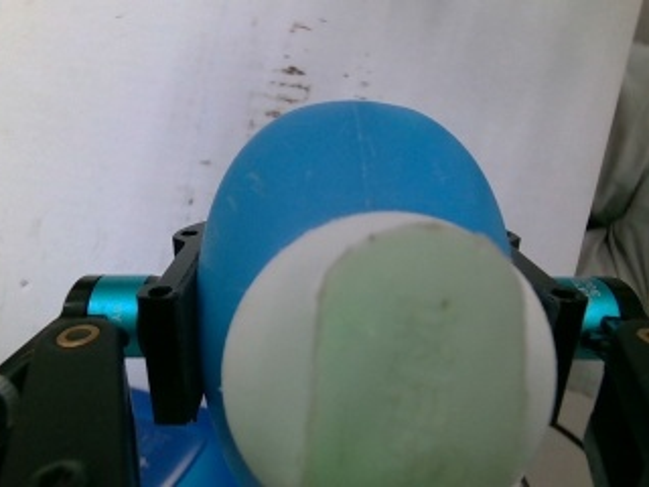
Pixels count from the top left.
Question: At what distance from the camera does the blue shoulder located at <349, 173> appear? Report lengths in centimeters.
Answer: Approximately 7.7 centimeters.

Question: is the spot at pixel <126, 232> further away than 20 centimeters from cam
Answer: yes

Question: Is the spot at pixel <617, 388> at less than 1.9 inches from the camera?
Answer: no

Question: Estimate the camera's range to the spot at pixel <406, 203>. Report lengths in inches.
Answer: 2.9 inches, roughly.

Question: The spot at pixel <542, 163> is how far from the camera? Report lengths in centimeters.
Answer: 33.5 centimeters, roughly.

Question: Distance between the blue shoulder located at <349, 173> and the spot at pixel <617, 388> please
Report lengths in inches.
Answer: About 2.2 inches, straight-line.

